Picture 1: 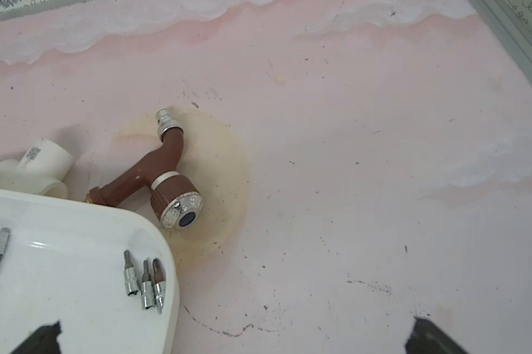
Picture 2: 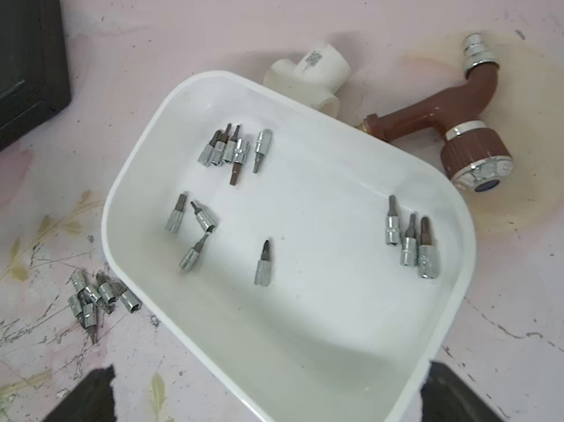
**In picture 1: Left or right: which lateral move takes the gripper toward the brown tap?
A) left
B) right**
A

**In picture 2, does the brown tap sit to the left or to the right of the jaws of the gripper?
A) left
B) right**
B

